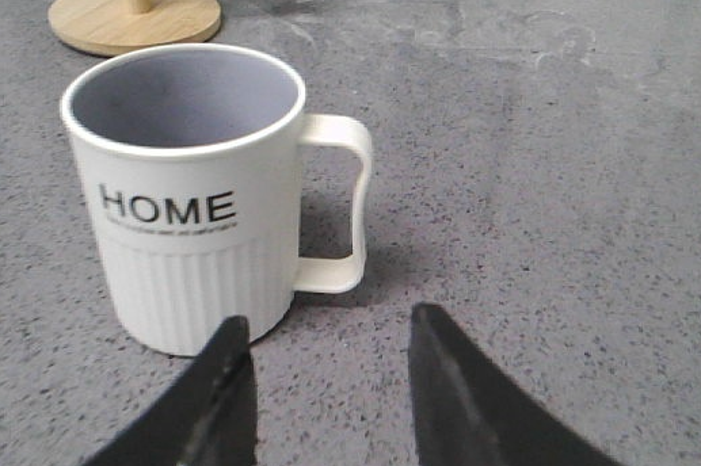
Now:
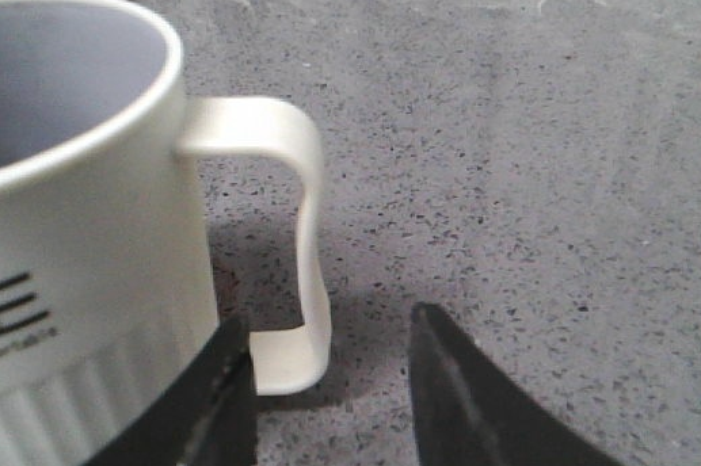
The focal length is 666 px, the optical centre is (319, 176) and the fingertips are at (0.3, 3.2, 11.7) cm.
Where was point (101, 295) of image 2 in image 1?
[251, 214]
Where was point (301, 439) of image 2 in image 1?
[341, 322]
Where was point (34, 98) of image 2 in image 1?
[210, 104]
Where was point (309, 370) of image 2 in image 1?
[349, 281]
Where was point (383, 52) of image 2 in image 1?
[412, 86]
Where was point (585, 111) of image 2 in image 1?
[554, 144]
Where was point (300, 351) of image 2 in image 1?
[344, 270]
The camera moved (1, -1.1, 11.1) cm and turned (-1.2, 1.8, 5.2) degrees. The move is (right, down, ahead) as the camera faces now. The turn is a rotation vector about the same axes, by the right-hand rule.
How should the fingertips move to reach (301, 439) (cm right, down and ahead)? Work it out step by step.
Match in image 1: (341, 322)
Lens distortion: small
Without the rotation = (341, 322) rotated by (1.2, -1.8, -5.2) degrees = (332, 306)
Disparity in y = 306 − 439 = -133 px
Pixels from centre = 306 − 176 = 130 px
Depth = (focal length × move down − pixels from centre × move ahead) ÷ disparity = (666 × (-1.1) − 130 × 11.1) ÷ (-133) = (-732.6 − 1443) ÷ (-133) = -2175.6 ÷ (-133) = 16.4 cm
Right of the camera = (x − centre x) × depth ÷ focal length = (301 − 319) × 16.4 ÷ 666 = -0.4 cm
Down from the camera = (y − centre y) × depth ÷ focal length = (439 − 176) × 16.4 ÷ 666 = 6.5 cm
Offset = (right, down, depth) − fingertips = (-0.4, 6.5, 16.4) − (0.3, 3.2, 11.7) = (-0.7, 3.3, 4.7) cm
If I closed now, would that point be between the fingertips? no
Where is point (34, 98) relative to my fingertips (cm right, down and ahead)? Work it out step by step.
Match in image 1: (210, 104)
Lens distortion: small
Without the rotation = (210, 104) rotated by (1.2, -1.8, -5.2) degrees = (181, 101)
Disparity in x = 181 − 34 = 147 px
Pixels from centre = 181 − 319 = -138 px
Depth = (focal length × move right − pixels from centre × move ahead) ÷ disparity = (666 × 1 − (-138) × 11.1) ÷ 147 = (666 − (-1531.8)) ÷ 147 = 2197.8 ÷ 147 = 15.0 cm
Right of the camera = (x − centre x) × depth ÷ focal length = (34 − 319) × 15.0 ÷ 666 = -6.4 cm
Down from the camera = (y − centre y) × depth ÷ focal length = (98 − 176) × 15.0 ÷ 666 = -1.8 cm
Offset = (right, down, depth) − fingertips = (-6.4, -1.8, 15.0) − (0.3, 3.2, 11.7) = (-6.7, -5.0, 3.3) cm
If I closed now, would that point be between the fingertips? no
